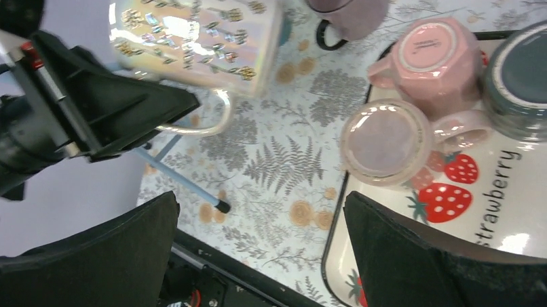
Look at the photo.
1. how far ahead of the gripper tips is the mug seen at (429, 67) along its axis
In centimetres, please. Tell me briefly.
To be level with the mug seen at (429, 67), the gripper must still advance 15.0 cm.
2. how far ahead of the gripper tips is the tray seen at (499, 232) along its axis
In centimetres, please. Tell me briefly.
To be level with the tray seen at (499, 232), the gripper must still advance 5.5 cm.
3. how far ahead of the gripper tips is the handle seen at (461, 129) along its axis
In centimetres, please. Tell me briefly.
To be level with the handle seen at (461, 129), the gripper must still advance 10.2 cm.
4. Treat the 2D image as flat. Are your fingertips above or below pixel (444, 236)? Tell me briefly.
In the 2D image, the fingertips are above pixel (444, 236).
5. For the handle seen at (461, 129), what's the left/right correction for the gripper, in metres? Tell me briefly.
Laterally, the handle seen at (461, 129) lies away from the gripper tips by 0.175 m right.
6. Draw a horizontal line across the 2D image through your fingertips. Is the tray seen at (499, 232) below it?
Yes.
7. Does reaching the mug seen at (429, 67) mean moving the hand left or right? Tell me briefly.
With respect to the fingers, the mug seen at (429, 67) is located on the right.
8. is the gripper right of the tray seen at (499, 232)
no
